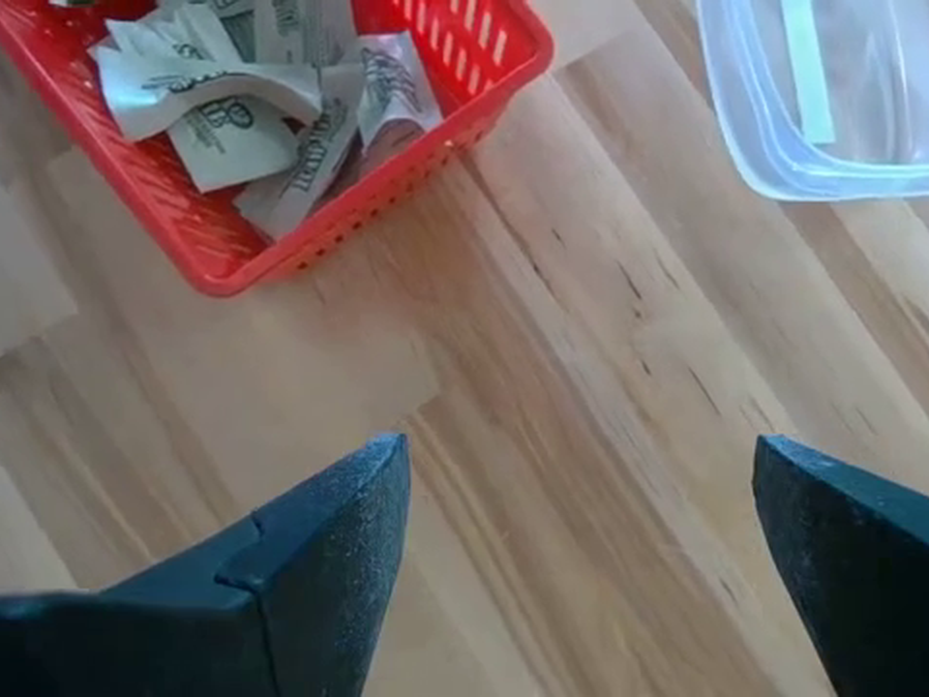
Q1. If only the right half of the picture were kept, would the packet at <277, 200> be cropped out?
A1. yes

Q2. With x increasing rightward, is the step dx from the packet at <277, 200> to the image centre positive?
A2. yes

